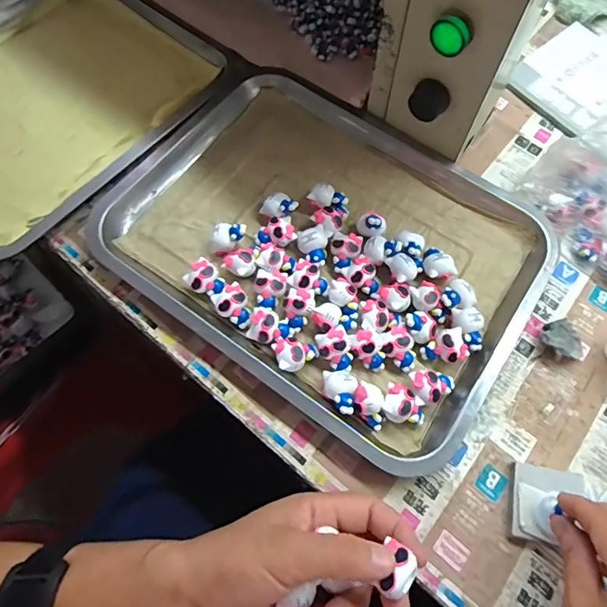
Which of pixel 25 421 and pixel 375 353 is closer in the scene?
pixel 375 353

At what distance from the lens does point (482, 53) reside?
0.325 meters

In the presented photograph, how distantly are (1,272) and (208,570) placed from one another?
563 mm

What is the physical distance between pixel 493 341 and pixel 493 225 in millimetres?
113

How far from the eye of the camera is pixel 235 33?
1.603 feet

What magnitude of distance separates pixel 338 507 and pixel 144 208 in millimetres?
292

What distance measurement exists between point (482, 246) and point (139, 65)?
15.28 inches

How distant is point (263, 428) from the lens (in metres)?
0.365

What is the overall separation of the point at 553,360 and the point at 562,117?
0.850 ft

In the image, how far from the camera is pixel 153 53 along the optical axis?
485mm

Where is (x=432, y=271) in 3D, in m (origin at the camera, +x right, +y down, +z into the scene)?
(0.109, -0.027, 0.388)

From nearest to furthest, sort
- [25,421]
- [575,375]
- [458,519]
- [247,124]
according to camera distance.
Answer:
[458,519]
[575,375]
[247,124]
[25,421]

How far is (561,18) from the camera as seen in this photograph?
510 mm

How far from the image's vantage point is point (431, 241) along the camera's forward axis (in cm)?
41.5

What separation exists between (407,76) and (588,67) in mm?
255

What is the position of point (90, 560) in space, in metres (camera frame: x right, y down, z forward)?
(-0.120, 0.145, 0.291)

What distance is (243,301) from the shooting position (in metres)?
0.379

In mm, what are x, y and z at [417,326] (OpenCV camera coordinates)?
(89, 17, 366)

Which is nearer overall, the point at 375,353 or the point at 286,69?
the point at 375,353

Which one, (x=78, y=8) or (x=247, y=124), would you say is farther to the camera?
(x=78, y=8)

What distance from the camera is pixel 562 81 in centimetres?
47.7

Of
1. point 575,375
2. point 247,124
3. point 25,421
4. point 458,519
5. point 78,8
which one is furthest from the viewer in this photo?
point 25,421

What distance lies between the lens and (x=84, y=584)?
0.925 ft
